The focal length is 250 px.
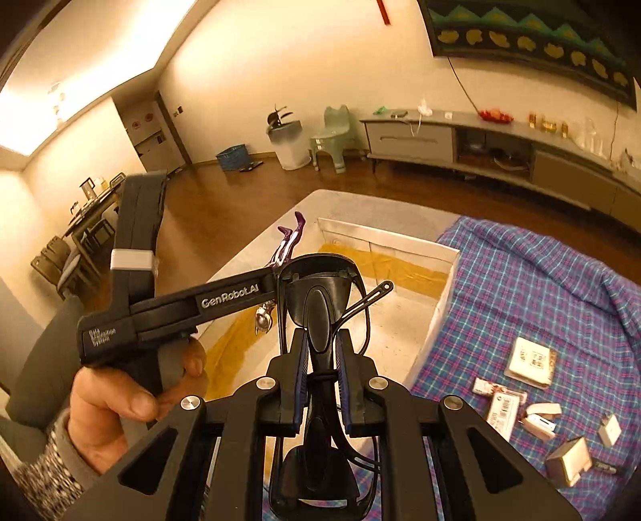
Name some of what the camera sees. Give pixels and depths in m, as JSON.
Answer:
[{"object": "box", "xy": [441, 305], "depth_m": 0.217}, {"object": "blue plaid cloth", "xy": [529, 289], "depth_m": 0.298}]

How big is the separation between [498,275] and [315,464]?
40.4 centimetres

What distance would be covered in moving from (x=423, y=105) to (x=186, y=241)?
2081 millimetres

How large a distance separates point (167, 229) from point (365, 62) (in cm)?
241.7

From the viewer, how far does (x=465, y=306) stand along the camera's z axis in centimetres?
32.5

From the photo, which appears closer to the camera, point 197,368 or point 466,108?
point 197,368

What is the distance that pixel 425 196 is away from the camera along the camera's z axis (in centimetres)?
134.1

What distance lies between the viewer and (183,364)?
0.434ft

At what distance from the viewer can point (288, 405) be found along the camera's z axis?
6.8 centimetres

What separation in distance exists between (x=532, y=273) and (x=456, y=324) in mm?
191

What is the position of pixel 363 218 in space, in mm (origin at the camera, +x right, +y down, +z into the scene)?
(101, -122, 555)

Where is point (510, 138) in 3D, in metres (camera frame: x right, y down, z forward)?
(1.174, -0.823, 1.015)

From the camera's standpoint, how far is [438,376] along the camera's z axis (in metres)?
0.270

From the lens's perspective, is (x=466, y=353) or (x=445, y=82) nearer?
(x=466, y=353)

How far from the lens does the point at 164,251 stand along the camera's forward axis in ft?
6.162

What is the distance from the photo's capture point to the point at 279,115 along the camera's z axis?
6.430 ft

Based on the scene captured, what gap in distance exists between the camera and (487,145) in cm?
115.3

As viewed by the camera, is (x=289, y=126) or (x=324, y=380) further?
(x=289, y=126)
